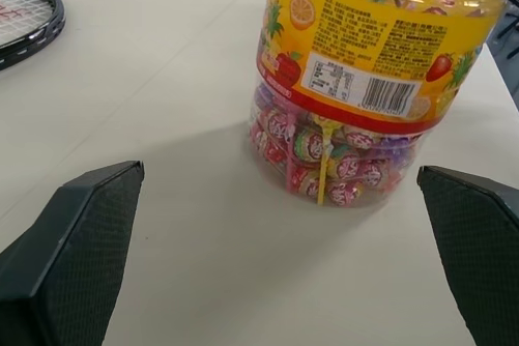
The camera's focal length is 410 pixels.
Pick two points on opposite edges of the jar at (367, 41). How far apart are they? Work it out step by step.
Real span ≈ 12.3 cm
Edges: (263, 22), (474, 62)
Apparent span = √((474 - 263)² + (62 - 22)²) = 215 px
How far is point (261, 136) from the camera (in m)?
0.29
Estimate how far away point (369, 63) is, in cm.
21.1
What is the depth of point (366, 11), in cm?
19.7
